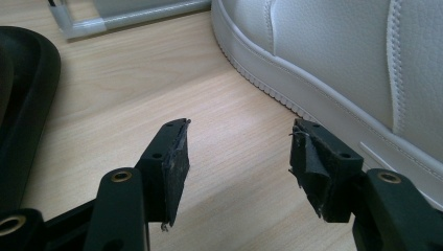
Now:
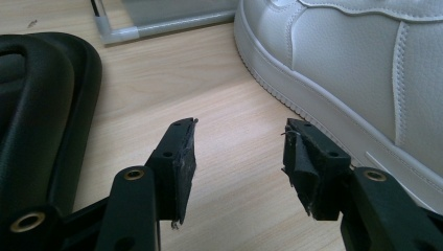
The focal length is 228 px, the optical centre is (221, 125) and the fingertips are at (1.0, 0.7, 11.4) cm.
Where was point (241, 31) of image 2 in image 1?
[218, 18]
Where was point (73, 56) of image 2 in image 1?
[24, 53]
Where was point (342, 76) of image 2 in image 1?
[329, 58]
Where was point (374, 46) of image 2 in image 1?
[364, 19]
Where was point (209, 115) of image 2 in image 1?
[185, 111]
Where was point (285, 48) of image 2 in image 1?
[265, 31]
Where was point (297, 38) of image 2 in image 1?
[277, 18]
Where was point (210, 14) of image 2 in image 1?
[185, 1]
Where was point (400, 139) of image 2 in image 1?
[399, 126]
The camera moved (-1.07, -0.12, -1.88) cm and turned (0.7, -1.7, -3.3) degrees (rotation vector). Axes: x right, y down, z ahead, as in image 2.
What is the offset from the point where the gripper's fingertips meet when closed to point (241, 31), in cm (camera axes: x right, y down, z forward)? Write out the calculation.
In image 1: (218, 18)
Lens distortion: small
Corrected for the turn = (218, 18) rotated by (-0.7, 1.7, 3.3) degrees = (231, 22)
Shift in x = 231 - 241 = -10 px
Pixels from centre = 231 - 221 = 10 px
Depth = (focal length * move right - pixels from centre * move ahead) / shift = (228 * (-1.07) - 10 * (-1.88)) / (-10) = (-243.96 - (-18.8)) / (-10) = -225.16 / (-10) = 22.5 cm
Right of the camera = (x - centre x) * depth / focal length = (241 - 221) * 22.5 / 228 = 2.0 cm
Down from the camera = (y - centre y) * depth / focal length = (31 - 125) * 22.5 / 228 = -9.3 cm
Offset = (right, down, depth) - fingertips = (2.0, -9.3, 22.5) - (1.0, 0.7, 11.4) = (1.0, -10.0, 11.1) cm
Is that point where the fingertips would close? no
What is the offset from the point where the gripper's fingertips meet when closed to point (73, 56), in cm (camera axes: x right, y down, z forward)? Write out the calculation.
In image 1: (24, 53)
Lens distortion: small
Corrected for the turn = (24, 53) rotated by (-0.7, 1.7, 3.3) degrees = (40, 47)
Shift in x = 40 - 73 = -33 px
Pixels from centre = 40 - 221 = -181 px
Depth = (focal length * move right - pixels from centre * move ahead) / shift = (228 * (-1.07) - (-181) * (-1.88)) / (-33) = (-243.96 - 340.28) / (-33) = -584.24 / (-33) = 17.7 cm
Right of the camera = (x - centre x) * depth / focal length = (73 - 221) * 17.7 / 228 = -11.5 cm
Down from the camera = (y - centre y) * depth / focal length = (56 - 125) * 17.7 / 228 = -5.4 cm
Offset = (right, down, depth) - fingertips = (-11.5, -5.4, 17.7) - (1.0, 0.7, 11.4) = (-12.5, -6.1, 6.3) cm
Is that point where the fingertips would close? no
